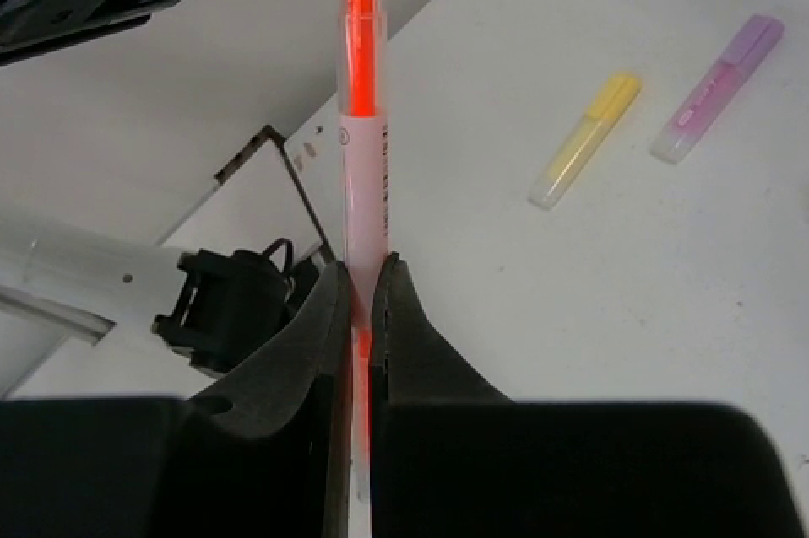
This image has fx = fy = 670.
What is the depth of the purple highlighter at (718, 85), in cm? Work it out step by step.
Actual size: about 11.7 cm
Endpoints: (661, 157), (773, 18)
Size in pixels = sqrt((773 - 661)^2 + (157 - 18)^2) = 179 px
Distance = focal length * actual size / size in pixels = 670 * 11.7 / 179 = 43.8 cm
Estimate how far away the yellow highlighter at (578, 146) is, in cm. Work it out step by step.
Actual size: about 11.9 cm
Endpoints: (535, 205), (632, 75)
Size in pixels = sqrt((632 - 535)^2 + (205 - 75)^2) = 162 px
Distance = focal length * actual size / size in pixels = 670 * 11.9 / 162 = 49.2 cm
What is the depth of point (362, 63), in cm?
12.6
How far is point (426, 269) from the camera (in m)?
0.535
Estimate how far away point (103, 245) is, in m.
0.452
